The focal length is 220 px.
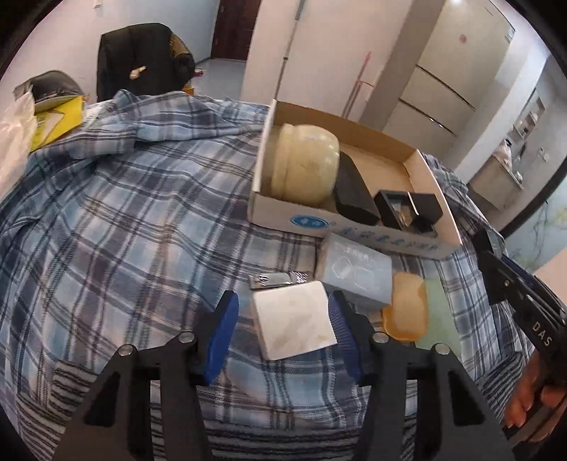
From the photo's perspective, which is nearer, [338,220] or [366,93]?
[338,220]

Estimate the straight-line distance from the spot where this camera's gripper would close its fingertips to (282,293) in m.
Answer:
0.006

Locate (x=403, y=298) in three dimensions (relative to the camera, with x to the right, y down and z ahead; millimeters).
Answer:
(99, 49, 156)

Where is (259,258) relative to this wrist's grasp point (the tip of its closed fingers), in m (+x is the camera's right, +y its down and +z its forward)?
(-0.019, -0.020, 0.040)

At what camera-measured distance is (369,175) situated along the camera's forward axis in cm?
26.9

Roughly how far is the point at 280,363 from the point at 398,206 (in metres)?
0.213

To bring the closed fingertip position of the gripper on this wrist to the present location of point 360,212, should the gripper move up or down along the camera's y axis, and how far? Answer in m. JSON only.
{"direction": "up", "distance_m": 0.055}

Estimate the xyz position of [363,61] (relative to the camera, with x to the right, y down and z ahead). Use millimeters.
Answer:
(551, -1232, 1057)

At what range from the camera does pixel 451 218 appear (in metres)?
0.213

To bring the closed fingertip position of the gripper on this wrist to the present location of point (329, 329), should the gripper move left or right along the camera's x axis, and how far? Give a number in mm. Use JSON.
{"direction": "right", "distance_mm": 30}

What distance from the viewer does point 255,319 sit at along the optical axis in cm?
13.5

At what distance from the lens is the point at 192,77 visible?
0.972 m

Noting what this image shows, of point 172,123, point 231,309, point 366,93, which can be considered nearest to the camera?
point 231,309

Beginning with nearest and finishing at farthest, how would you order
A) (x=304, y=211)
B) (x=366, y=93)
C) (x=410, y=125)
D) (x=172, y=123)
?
(x=304, y=211) < (x=172, y=123) < (x=410, y=125) < (x=366, y=93)

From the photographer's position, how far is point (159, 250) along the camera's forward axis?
15.2 centimetres

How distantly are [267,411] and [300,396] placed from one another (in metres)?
0.024

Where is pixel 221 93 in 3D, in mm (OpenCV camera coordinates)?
(-685, -1606, 1930)

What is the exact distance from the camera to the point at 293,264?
0.174 meters

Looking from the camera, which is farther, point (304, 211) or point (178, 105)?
point (178, 105)

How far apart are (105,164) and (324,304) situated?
0.271 meters

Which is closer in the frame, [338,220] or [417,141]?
[338,220]

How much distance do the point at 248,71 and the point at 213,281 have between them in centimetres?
166.1

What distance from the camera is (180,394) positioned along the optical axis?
47 mm

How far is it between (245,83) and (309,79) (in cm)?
47.4

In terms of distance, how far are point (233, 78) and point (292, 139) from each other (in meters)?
3.061

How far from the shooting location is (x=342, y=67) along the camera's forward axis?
1.132 metres

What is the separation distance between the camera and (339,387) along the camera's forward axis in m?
0.126
